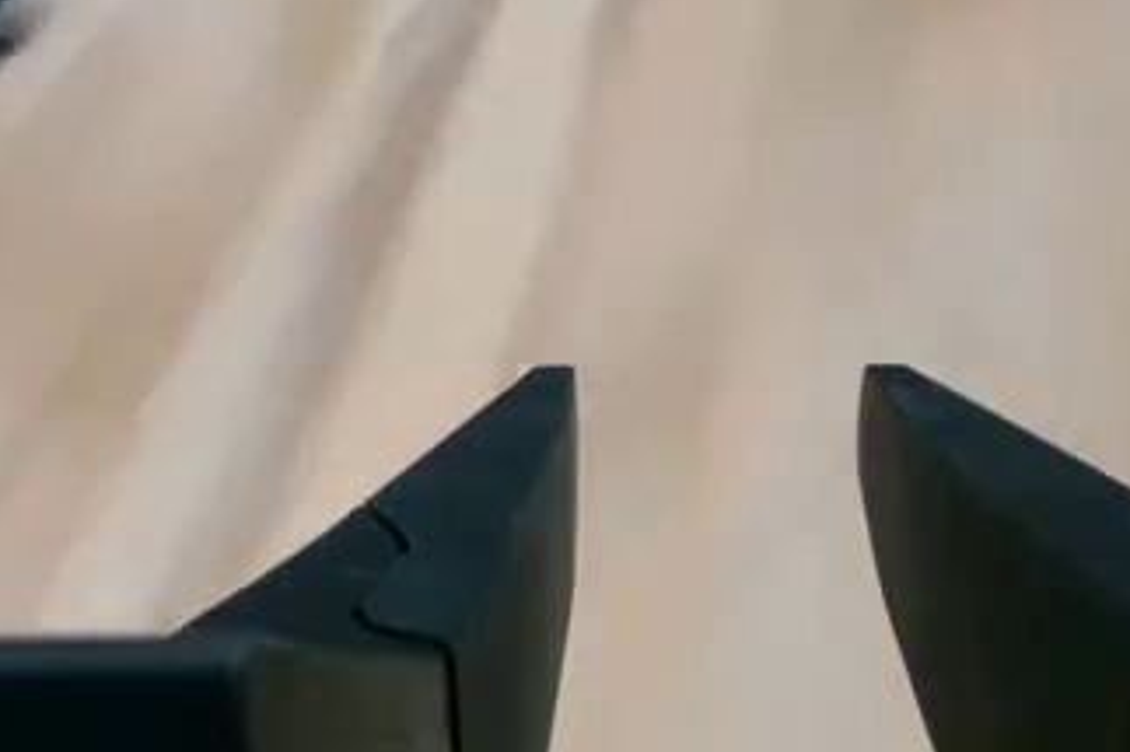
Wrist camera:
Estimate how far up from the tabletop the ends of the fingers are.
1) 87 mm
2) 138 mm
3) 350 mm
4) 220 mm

2

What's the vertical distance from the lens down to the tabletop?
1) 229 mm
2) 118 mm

1

